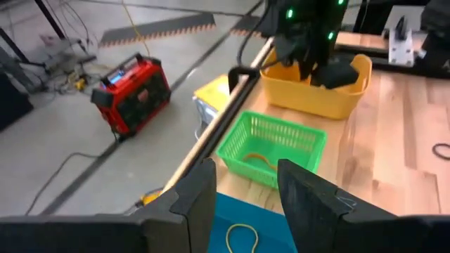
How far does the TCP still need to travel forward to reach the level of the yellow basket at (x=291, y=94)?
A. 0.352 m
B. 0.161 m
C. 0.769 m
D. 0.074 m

A

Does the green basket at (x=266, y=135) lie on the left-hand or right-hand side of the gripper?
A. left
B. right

B

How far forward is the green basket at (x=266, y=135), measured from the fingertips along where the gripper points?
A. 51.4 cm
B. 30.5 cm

B

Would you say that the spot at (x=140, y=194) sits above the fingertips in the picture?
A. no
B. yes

A

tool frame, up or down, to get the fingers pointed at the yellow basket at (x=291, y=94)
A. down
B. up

A

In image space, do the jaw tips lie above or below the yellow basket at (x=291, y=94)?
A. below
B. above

A

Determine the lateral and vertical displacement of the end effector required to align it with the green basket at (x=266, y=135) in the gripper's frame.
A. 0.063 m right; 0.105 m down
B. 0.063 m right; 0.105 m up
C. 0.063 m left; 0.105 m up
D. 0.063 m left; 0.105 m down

A

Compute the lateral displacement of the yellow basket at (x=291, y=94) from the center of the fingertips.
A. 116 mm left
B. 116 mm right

B

